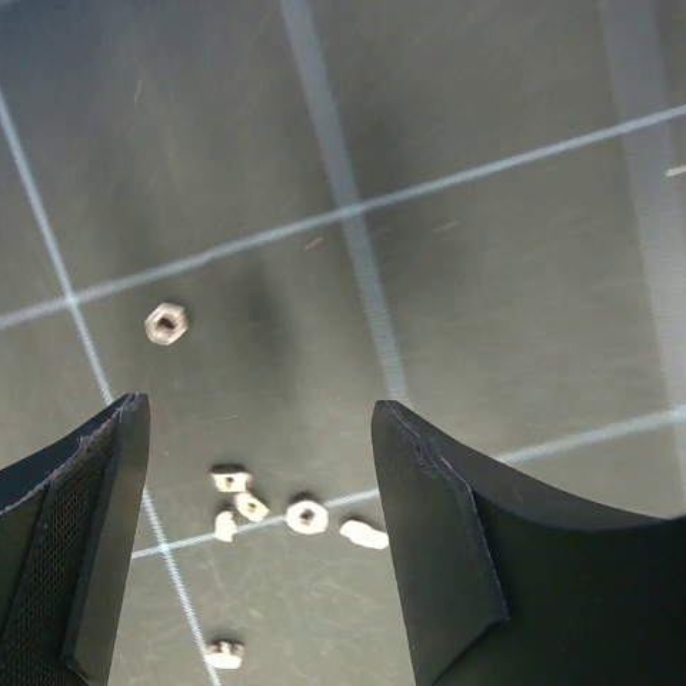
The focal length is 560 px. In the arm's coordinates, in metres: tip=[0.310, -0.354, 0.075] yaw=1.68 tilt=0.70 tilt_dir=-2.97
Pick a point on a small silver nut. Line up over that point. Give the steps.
Small silver nut: at (165, 325)
Spot straight below the gripper: (269, 363)
Error right in the picture: about -0.040 m
Error up in the picture: about 0.014 m
Picture right, in the arm's axes = (cos(yaw), sin(yaw)) = (cos(1.68), sin(1.68)) = (-0.109, 0.994)
Picture up, in the arm's axes = (-sin(yaw), cos(yaw)) = (-0.994, -0.109)
Move = error right * picture right + error up * picture up = -0.040 * (-0.109, 0.994) + 0.014 * (-0.994, -0.109) = (-0.010, -0.041) m
Goal = tip + move = (0.310, -0.354) + (-0.010, -0.041) = (0.300, -0.395) m
Length of the move = sqrt((-0.010)^2 + (-0.041)^2) = 0.042 m
Lined up before moving (within 0.02 m)? 0.042 >= 0.02, so no
